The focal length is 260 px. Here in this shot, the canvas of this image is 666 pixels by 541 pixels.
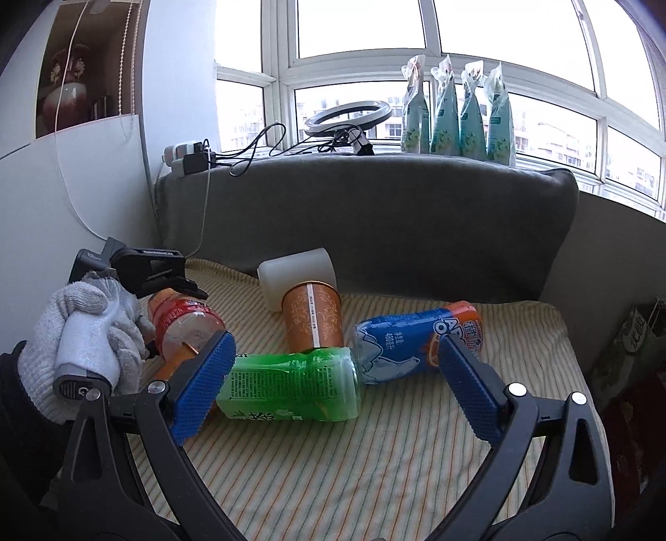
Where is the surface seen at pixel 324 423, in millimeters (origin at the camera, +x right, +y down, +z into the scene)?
(-9, 144, 200)

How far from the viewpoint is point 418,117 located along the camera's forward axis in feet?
1.42

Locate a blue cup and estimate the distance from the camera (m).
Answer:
(412, 346), 0.210 m

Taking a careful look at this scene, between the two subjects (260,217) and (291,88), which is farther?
(291,88)

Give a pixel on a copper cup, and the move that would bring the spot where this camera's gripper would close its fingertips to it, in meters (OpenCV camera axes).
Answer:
[314,321], offset (-0.021, 0.020, 0.116)

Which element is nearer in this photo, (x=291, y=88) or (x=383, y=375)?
(x=383, y=375)

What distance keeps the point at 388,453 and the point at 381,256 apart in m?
0.28

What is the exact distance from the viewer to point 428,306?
33.8 cm

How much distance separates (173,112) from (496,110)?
2.621 feet

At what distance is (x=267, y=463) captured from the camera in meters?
0.16

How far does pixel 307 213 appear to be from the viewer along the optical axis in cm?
39.5

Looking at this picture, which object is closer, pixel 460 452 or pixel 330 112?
pixel 460 452

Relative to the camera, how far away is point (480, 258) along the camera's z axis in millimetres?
341

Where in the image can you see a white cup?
(298, 275)

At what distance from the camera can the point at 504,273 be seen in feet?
1.11

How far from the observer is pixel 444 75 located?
387 mm

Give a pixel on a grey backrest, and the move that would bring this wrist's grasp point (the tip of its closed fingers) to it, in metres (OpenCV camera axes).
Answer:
(375,225), offset (0.058, -0.092, 0.242)

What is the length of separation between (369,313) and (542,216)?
29.4cm

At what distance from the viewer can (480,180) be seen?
0.979ft

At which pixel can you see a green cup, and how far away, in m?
[291, 385], 0.179 m

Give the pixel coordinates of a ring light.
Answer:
[348,119]

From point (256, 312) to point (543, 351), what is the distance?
389 millimetres

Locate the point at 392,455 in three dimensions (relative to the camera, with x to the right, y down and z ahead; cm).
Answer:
(4.7, 15.7, 16.3)
